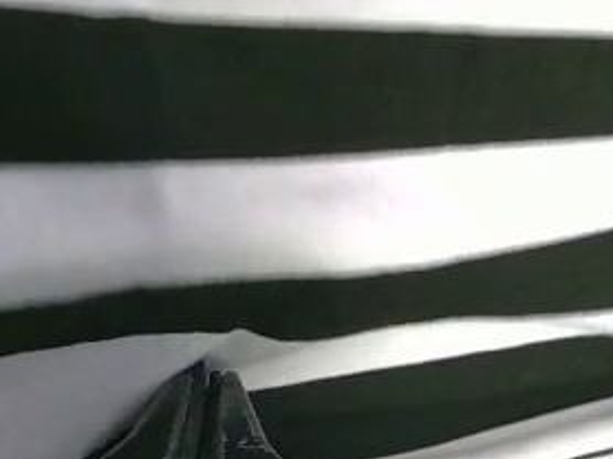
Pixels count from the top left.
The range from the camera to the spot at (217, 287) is 5.6 in.
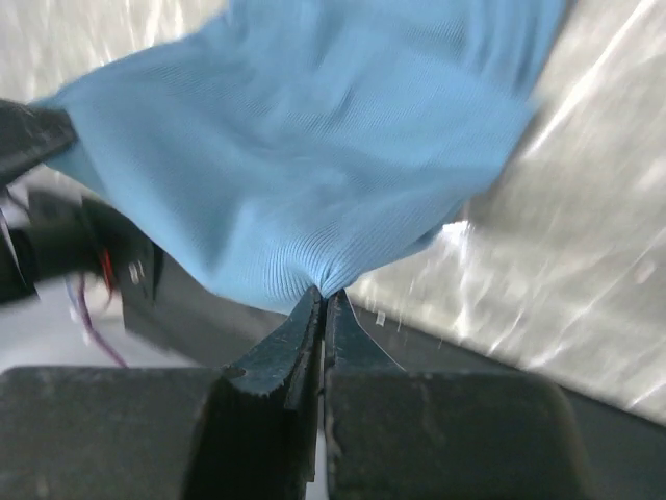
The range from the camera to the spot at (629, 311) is 8.2 in.
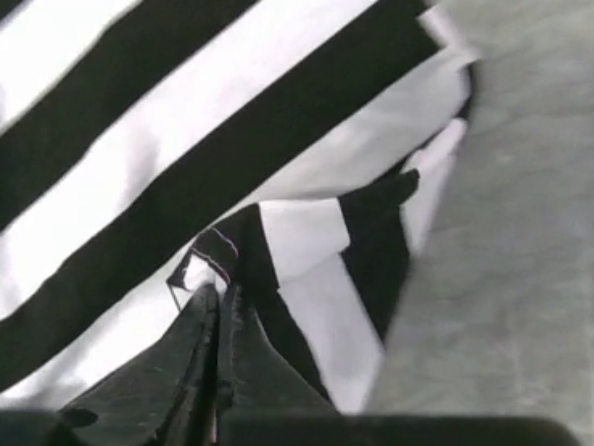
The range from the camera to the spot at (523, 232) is 7.4 in.
